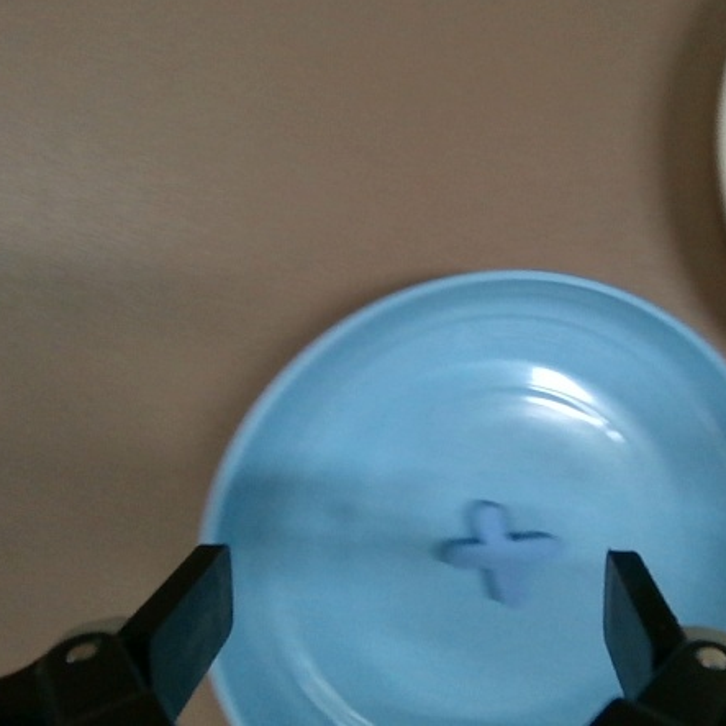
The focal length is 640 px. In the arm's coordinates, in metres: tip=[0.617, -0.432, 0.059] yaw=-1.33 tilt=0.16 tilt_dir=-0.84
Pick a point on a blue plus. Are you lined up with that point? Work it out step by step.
Blue plus: pixel (499, 553)
Going straight down, the gripper lands at: (406, 517)
Gap right in the picture ≈ 0.032 m
Gap up in the picture ≈ -0.013 m
Picture right, in the arm's axes = (cos(yaw), sin(yaw)) = (cos(-1.33), sin(-1.33)) = (0.238, -0.971)
Picture up, in the arm's axes = (-sin(yaw), cos(yaw)) = (0.971, 0.238)
Move = gap right × picture right + gap up × picture up = 0.032 × (0.238, -0.971) + (-0.013) × (0.971, 0.238) = (-0.005, -0.034) m
Goal = tip + move = (0.617, -0.432) + (-0.005, -0.034) = (0.612, -0.466) m
Distance to move = √((-0.005)² + (-0.034)²) = 0.034 m
Lined up (within 0.02 m)? 0.034 ≥ 0.02, so no
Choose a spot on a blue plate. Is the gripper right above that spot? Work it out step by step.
Blue plate: pixel (426, 492)
Going straight down, the gripper lands at: (406, 517)
Gap right in the picture ≈ 0.008 m
Gap up in the picture ≈ 0.008 m
Picture right, in the arm's axes = (cos(yaw), sin(yaw)) = (cos(-1.33), sin(-1.33)) = (0.238, -0.971)
Picture up, in the arm's axes = (-sin(yaw), cos(yaw)) = (0.971, 0.238)
Move = gap right × picture right + gap up × picture up = 0.008 × (0.238, -0.971) + 0.008 × (0.971, 0.238) = (0.010, -0.006) m
Goal = tip + move = (0.617, -0.432) + (0.010, -0.006) = (0.627, -0.438) m
Distance to move = √(0.010² + (-0.006)²) = 0.012 m
Lined up (within 0.02 m)? 0.012 < 0.02, so yes
